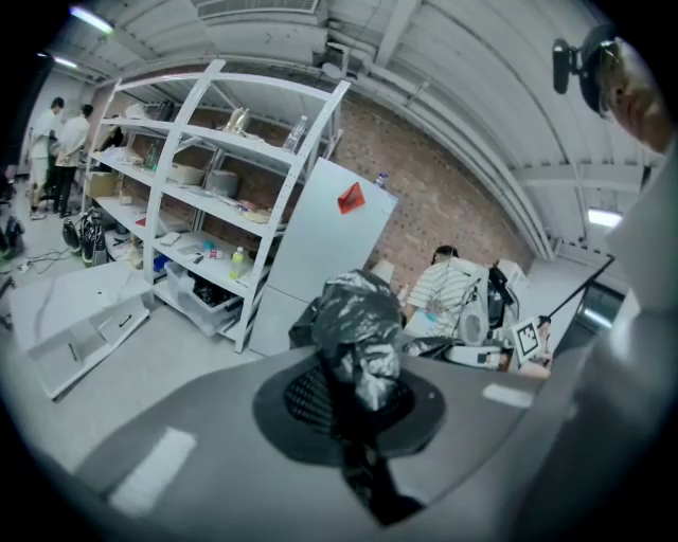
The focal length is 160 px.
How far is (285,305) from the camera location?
104.9 centimetres

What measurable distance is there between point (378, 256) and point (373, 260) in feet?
0.240

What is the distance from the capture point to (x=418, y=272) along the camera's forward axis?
1805 millimetres

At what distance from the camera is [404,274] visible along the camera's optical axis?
179.1cm

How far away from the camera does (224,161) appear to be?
3.987 ft

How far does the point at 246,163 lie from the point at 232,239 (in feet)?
2.560

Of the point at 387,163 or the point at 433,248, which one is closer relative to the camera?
the point at 387,163

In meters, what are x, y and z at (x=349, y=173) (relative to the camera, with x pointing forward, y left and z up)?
(0.833, -0.051, 0.525)

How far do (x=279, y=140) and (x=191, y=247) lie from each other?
124.9 centimetres

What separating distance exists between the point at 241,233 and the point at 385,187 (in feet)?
5.023

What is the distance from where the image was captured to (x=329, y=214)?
0.898 metres

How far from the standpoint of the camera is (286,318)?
107.9 centimetres

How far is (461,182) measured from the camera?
59.79 inches

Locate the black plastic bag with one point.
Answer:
(360, 319)

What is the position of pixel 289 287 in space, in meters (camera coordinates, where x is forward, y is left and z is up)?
(1.012, 0.328, -0.143)

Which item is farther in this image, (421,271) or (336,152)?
(421,271)

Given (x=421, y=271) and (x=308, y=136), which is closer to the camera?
(x=308, y=136)

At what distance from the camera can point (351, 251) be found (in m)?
0.976
